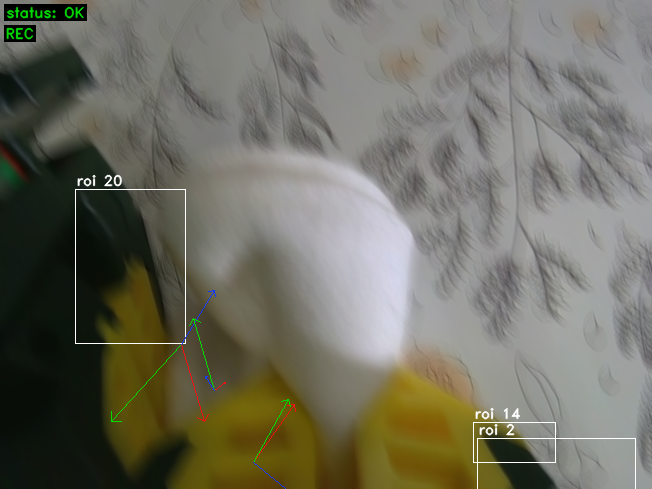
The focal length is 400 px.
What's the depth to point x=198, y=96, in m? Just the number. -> 0.166
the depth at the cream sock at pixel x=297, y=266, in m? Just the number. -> 0.068
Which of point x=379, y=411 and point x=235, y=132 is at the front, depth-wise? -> point x=379, y=411
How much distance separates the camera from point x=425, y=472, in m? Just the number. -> 0.059
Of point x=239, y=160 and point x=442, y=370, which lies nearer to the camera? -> point x=239, y=160
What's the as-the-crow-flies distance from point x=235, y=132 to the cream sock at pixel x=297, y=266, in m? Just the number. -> 0.106
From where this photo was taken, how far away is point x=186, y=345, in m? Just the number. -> 0.118
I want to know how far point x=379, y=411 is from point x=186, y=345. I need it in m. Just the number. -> 0.069
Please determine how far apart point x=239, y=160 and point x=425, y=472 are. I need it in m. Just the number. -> 0.059
